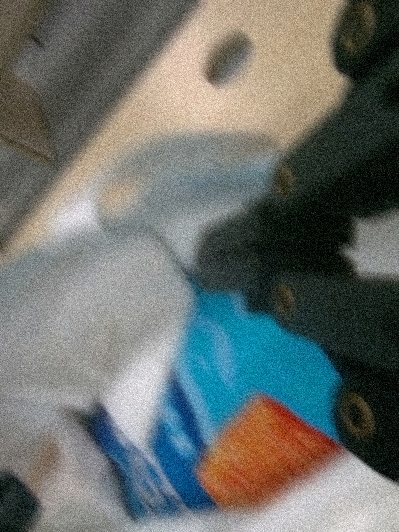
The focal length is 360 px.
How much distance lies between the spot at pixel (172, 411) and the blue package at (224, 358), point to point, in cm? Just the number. 4.8
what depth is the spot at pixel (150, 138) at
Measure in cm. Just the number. 38.6
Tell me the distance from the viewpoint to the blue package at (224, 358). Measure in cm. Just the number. 16.8
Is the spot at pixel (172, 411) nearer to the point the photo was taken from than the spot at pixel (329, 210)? No
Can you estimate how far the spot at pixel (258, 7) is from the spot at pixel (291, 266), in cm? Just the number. 35.5
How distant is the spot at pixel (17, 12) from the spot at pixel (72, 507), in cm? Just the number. 177.5
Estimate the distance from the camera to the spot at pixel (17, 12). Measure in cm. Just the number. 146.0
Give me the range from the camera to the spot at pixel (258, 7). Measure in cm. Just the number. 34.4
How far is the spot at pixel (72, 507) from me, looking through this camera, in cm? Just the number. 22.5
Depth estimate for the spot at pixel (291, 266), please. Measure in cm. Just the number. 7.7
